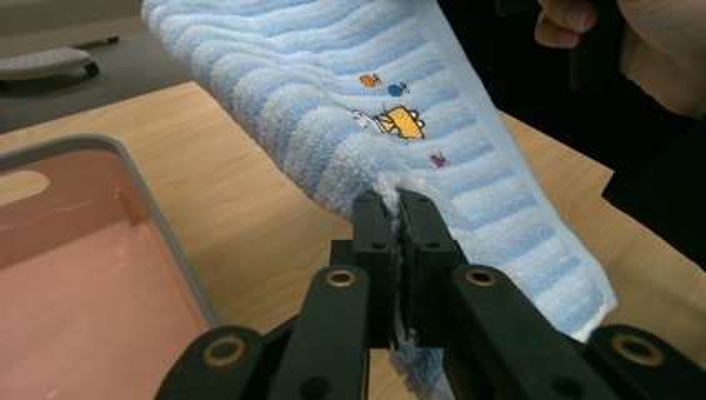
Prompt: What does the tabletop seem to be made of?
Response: It looks like light-coloured wood or a wood-effect surface.

Prompt: How far does the cloth seen at (332,122) lie from the point of view of this shot?
Response: It's 5.1 in away.

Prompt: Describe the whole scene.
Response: A black gripper pinches a light blue striped towel with small embroidered pictures on it, over a pale wooden table. A pink tray with a grey rim is on the left, and part of a person's hand shows at the top right. Behind the table on the left is a grey floor with part of a wheeled base on it.

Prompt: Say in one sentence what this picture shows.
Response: A black gripper is holding a striped blue towel above a wooden table, next to a pink tray with a grey rim.

